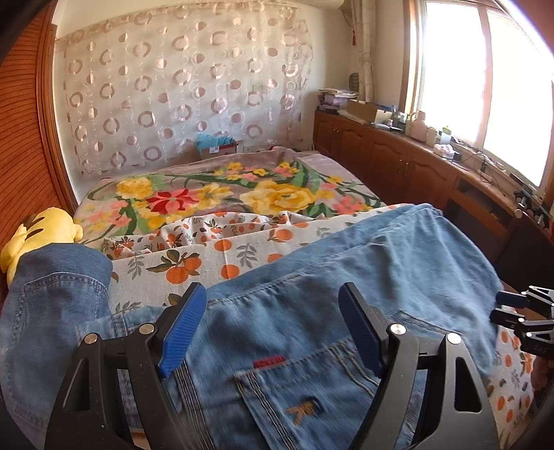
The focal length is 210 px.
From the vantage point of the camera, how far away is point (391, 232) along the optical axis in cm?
22.6

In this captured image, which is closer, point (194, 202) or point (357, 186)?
point (194, 202)

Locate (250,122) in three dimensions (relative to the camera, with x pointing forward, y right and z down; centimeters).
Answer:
(159.5, -17.2, -90.6)

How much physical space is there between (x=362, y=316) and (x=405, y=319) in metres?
0.092

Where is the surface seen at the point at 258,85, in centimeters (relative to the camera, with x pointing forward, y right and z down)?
(141.7, -10.3, -117.8)

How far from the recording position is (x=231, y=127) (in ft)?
5.156

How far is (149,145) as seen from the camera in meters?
1.384

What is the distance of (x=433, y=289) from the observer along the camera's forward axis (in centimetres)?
16.8

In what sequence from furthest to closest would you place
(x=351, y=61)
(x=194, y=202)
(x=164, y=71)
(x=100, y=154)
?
(x=351, y=61) → (x=100, y=154) → (x=164, y=71) → (x=194, y=202)

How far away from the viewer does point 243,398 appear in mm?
91

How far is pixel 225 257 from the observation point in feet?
0.719

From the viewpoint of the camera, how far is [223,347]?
0.118 metres

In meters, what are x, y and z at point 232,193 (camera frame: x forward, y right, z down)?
(0.816, -0.154, -0.152)

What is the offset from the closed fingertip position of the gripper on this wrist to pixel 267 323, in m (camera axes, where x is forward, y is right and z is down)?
(0.006, -0.003, 0.026)

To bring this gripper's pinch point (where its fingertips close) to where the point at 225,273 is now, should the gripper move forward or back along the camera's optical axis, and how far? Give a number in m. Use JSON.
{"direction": "forward", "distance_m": 0.073}

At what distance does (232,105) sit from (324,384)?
179.6cm

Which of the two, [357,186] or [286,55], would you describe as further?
[286,55]

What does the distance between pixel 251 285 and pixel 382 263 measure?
0.120 m

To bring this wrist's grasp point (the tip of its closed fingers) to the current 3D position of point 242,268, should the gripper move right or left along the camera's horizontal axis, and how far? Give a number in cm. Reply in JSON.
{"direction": "left", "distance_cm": 2.8}

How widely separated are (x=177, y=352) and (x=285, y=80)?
189.6 centimetres

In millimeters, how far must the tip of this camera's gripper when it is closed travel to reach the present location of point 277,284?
35

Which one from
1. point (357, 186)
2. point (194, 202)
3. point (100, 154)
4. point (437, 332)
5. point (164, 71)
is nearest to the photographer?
point (437, 332)

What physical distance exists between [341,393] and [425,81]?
1.919 metres

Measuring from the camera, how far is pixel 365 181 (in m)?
1.464

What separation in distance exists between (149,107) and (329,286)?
172.4cm

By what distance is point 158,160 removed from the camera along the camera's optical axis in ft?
4.882

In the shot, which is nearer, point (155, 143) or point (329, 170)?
point (329, 170)
